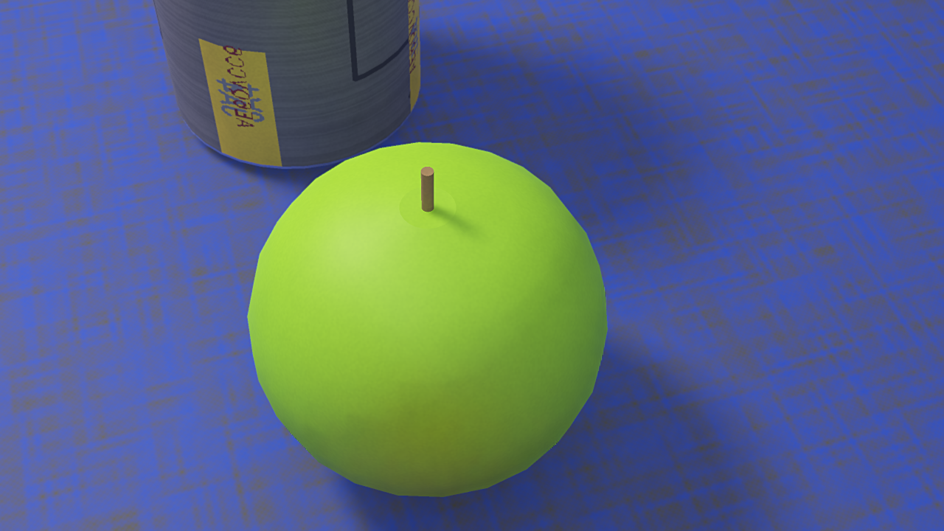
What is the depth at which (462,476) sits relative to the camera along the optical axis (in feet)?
0.762

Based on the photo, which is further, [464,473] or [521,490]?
[521,490]

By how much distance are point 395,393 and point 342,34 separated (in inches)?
4.57

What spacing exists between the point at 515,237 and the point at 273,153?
0.389 feet

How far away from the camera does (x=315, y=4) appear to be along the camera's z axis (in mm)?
285

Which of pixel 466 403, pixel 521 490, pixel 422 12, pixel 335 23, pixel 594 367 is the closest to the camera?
pixel 466 403

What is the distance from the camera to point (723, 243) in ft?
1.043

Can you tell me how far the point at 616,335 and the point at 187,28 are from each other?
13.7cm

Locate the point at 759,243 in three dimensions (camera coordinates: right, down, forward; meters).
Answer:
(0.080, -0.006, 0.319)

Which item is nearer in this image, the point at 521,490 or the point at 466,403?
the point at 466,403

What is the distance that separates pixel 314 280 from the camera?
0.223 meters

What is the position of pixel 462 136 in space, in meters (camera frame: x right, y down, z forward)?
(-0.003, -0.038, 0.343)

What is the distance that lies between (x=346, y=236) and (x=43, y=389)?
0.106 m

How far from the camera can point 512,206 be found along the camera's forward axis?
0.757ft

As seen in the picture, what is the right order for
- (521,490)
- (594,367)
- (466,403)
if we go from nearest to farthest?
(466,403) < (594,367) < (521,490)

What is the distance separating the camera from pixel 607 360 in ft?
0.958

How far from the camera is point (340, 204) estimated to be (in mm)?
230

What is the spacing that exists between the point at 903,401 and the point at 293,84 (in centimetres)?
17.6

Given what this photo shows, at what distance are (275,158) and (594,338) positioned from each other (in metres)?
0.127

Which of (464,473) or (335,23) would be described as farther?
(335,23)

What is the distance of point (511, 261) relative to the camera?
0.223 meters

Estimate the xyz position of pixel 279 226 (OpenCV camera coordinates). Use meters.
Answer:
(-0.040, -0.008, 0.240)

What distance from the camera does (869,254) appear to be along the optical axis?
317mm
